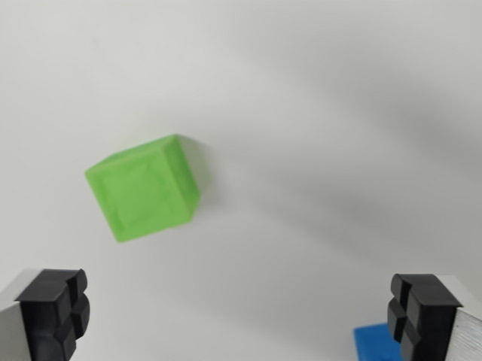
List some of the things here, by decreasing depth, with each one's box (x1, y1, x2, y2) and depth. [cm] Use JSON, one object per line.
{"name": "blue cube", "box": [354, 323, 402, 361], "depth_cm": 31.7}
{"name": "green cube", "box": [85, 135, 200, 242], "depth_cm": 25.2}

